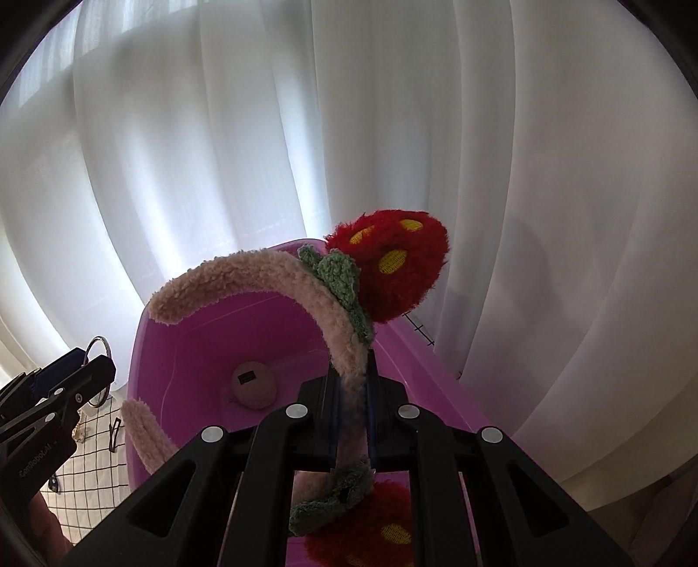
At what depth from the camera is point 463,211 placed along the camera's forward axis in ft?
0.79

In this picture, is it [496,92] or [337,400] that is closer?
[337,400]

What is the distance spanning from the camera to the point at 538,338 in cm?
20.9

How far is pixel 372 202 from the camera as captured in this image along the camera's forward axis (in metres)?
0.33

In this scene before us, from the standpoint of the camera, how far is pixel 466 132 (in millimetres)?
191

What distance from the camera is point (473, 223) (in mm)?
242

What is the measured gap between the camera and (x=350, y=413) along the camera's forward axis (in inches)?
3.66

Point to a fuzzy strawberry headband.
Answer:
(271, 279)

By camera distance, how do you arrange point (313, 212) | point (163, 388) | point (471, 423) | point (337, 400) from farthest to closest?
point (313, 212), point (163, 388), point (471, 423), point (337, 400)

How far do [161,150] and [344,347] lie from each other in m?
0.36

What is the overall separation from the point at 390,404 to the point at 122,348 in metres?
0.45

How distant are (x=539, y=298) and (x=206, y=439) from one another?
0.842ft

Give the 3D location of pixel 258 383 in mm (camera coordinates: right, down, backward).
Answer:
(-136, 128, -367)

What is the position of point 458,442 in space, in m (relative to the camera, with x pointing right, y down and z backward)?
(0.032, 0.044, -0.069)

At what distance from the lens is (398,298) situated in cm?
10.9

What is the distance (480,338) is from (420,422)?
23.0 centimetres

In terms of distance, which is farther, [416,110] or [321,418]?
[416,110]

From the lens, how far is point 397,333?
22.7cm
